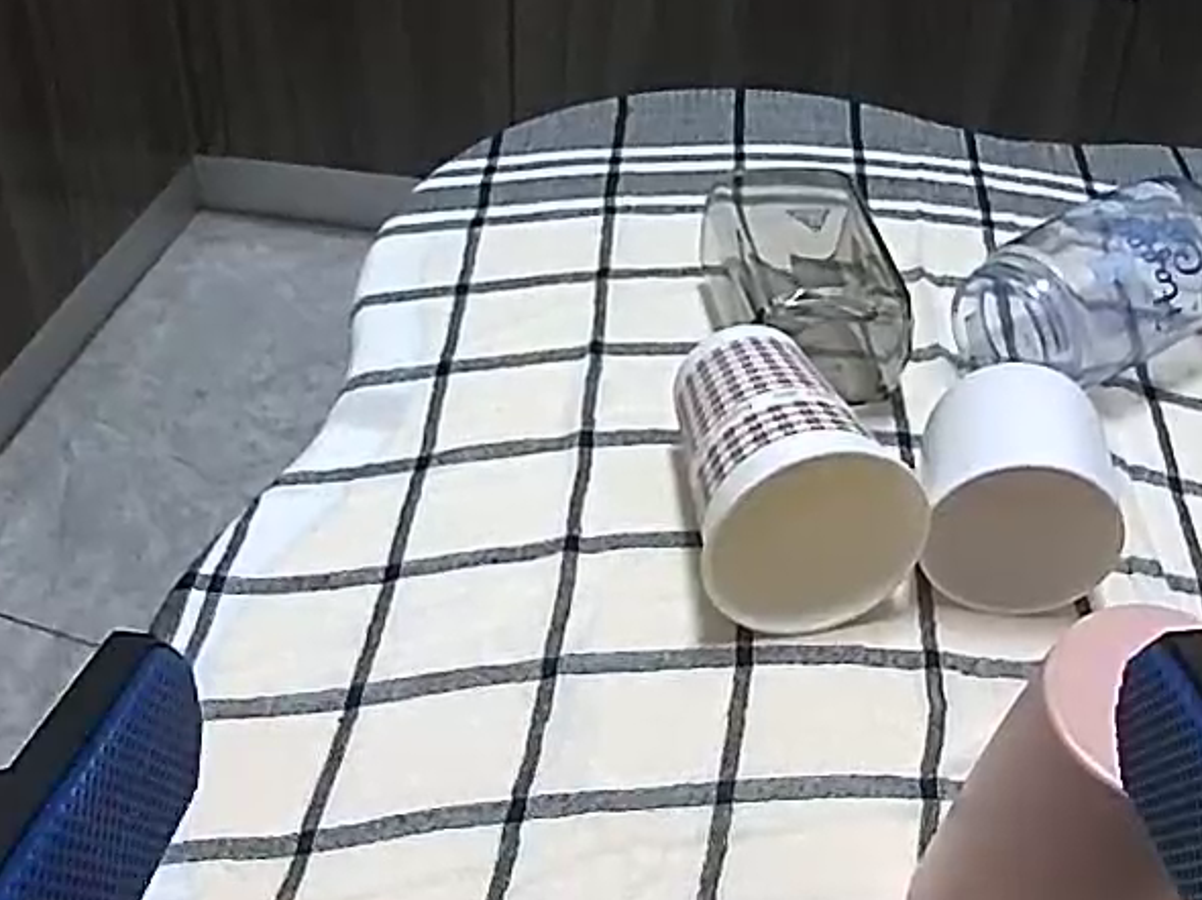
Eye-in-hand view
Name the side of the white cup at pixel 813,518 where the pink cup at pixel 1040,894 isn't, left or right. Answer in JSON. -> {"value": "left"}
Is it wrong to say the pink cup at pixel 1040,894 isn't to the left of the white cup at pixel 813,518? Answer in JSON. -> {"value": "no"}
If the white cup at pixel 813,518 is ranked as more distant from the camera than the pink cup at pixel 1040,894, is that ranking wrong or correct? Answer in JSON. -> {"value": "correct"}
